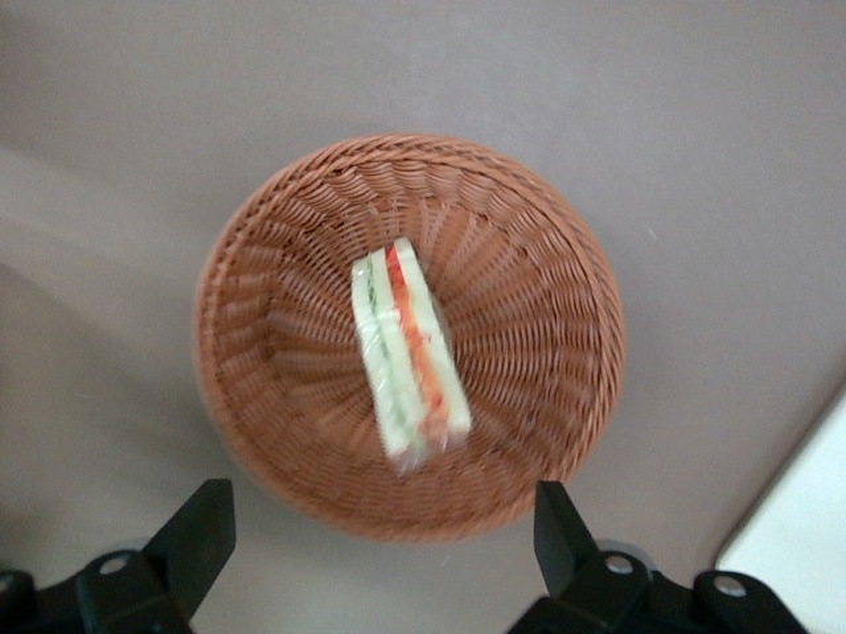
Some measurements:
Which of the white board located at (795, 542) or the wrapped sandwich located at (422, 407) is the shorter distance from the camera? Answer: wrapped sandwich
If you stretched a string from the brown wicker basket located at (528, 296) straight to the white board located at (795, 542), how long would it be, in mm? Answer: 313
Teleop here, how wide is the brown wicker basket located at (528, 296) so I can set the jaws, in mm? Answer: 288
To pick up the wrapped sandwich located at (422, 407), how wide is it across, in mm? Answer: 51
